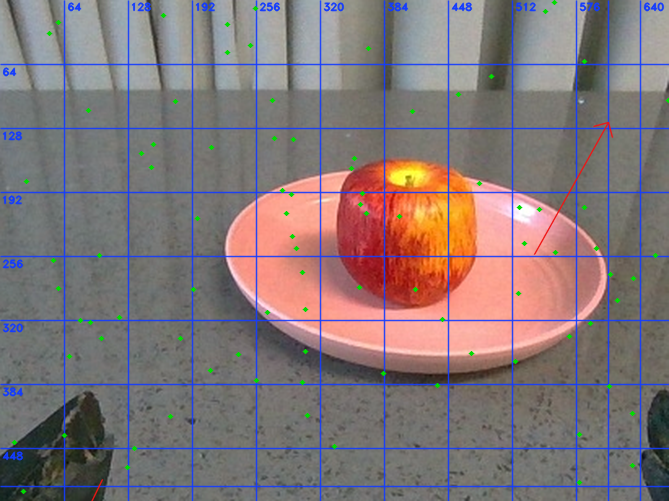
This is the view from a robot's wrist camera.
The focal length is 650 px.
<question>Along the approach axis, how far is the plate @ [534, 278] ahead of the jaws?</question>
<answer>Approx. 226 millimeters.</answer>
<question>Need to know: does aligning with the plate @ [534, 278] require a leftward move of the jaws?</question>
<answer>No.</answer>
